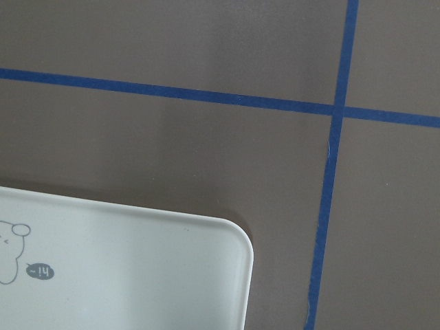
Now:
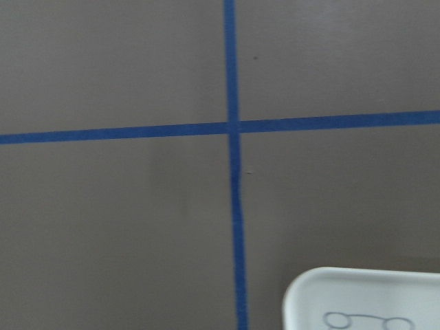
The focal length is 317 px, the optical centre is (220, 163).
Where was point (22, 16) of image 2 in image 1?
out of view
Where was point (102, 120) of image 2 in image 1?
out of view
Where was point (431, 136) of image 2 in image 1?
[70, 95]
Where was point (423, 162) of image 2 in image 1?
[62, 114]
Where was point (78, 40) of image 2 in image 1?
out of view
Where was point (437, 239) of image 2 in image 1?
[63, 171]
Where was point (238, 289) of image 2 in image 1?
out of view
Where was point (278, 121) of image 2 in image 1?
out of view
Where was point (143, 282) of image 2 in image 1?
out of view
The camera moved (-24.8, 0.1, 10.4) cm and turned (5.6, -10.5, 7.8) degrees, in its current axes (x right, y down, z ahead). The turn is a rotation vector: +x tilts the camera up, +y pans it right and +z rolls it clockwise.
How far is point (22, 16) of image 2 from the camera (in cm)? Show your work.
Match in image 1: out of view, so can't triangulate
Depth by eye ≈ 32.3 cm
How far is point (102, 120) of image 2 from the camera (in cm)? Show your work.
Match in image 1: out of view, so can't triangulate
Depth by eye ≈ 29.6 cm
